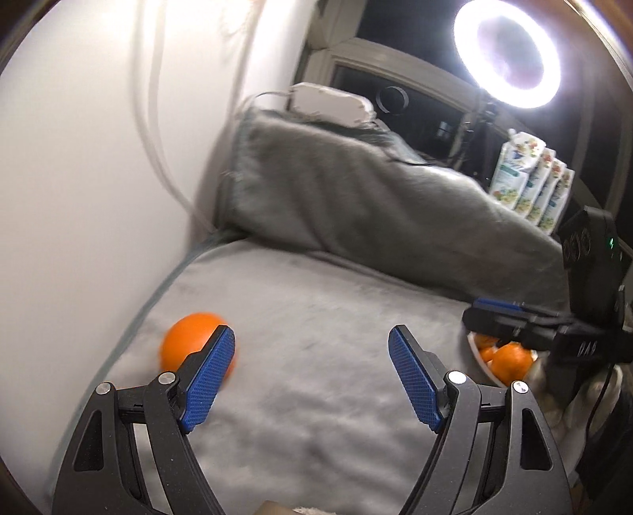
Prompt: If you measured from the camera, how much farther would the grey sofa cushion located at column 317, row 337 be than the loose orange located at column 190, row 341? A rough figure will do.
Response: 10 cm

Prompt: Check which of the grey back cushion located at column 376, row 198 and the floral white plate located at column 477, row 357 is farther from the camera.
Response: the grey back cushion

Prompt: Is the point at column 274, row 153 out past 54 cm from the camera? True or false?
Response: false

